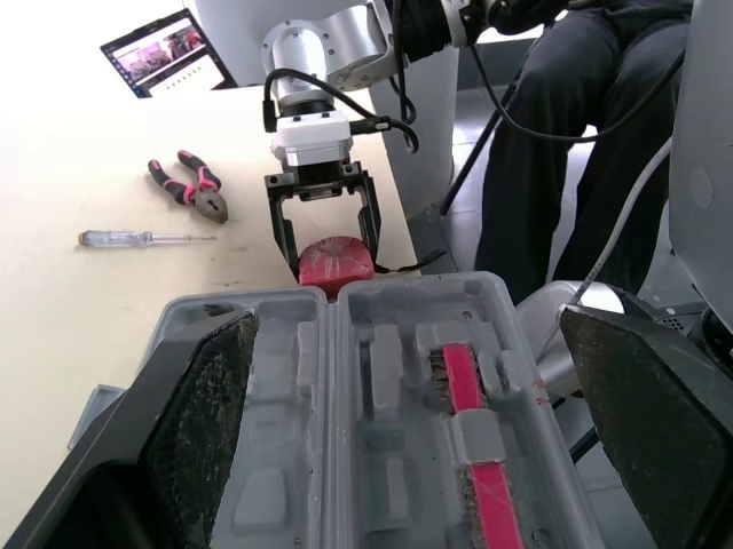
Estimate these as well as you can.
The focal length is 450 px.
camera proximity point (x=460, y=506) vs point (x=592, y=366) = point (x=592, y=366)
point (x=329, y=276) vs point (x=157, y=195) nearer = point (x=329, y=276)
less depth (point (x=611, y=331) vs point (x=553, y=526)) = point (x=611, y=331)
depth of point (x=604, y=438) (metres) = 0.086
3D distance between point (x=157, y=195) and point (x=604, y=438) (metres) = 0.480
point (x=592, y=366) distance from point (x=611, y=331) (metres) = 0.010
